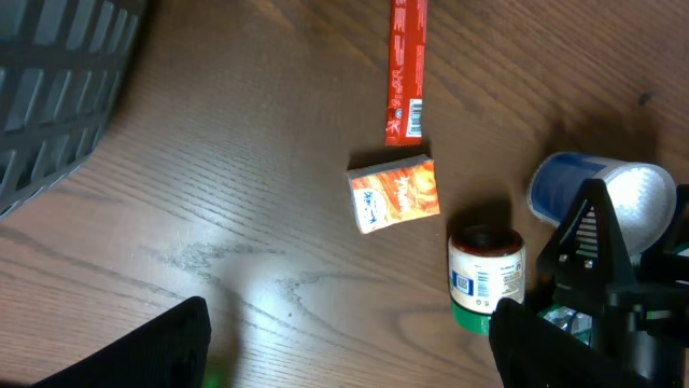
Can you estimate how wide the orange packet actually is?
7.2 cm.
